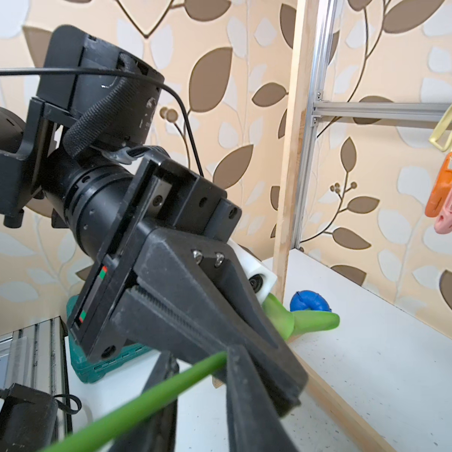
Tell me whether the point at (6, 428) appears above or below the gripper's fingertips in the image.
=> below
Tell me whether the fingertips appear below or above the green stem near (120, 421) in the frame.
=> above
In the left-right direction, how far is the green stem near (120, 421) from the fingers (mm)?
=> 18 mm left
